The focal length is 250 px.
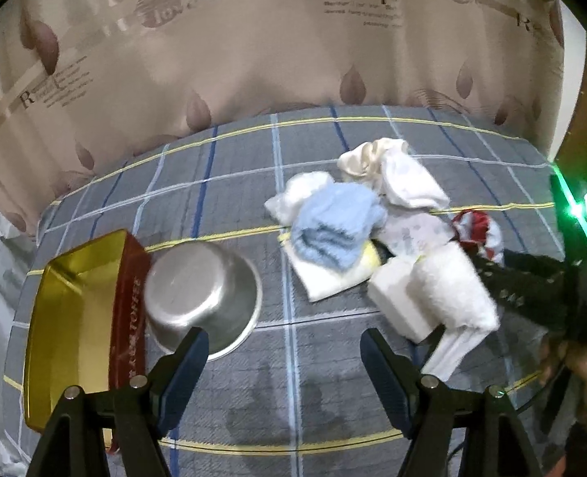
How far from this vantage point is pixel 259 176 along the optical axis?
330mm

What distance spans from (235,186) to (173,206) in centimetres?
9.1

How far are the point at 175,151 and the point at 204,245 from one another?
27.9cm

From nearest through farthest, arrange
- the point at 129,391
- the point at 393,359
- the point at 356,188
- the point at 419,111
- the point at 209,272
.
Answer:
the point at 129,391, the point at 393,359, the point at 209,272, the point at 356,188, the point at 419,111

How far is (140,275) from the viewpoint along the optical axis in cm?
23.6

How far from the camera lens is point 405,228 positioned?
225 millimetres

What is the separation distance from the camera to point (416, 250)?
0.20 meters

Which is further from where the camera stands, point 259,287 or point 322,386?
point 259,287

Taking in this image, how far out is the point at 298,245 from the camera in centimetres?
20.4

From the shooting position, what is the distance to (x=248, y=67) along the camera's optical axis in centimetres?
34.3

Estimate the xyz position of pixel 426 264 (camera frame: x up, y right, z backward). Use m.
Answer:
(-0.016, 0.089, -0.152)

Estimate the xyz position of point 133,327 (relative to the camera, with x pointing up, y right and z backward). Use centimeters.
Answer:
(-8.1, -15.2, -19.3)

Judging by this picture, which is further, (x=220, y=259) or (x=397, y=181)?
(x=397, y=181)

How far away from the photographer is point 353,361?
7.06 inches

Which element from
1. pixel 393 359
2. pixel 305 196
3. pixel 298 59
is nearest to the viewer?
pixel 393 359

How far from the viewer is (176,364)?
75 millimetres

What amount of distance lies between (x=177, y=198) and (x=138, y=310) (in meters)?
0.17

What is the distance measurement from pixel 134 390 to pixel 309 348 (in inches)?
5.99

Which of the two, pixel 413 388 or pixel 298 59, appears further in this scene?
pixel 298 59

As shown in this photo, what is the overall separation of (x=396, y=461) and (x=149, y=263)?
1.045ft

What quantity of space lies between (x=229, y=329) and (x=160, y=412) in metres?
0.14

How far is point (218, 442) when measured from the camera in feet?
0.47

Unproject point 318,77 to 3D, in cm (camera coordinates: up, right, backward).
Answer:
(28.2, 4.6, -37.4)
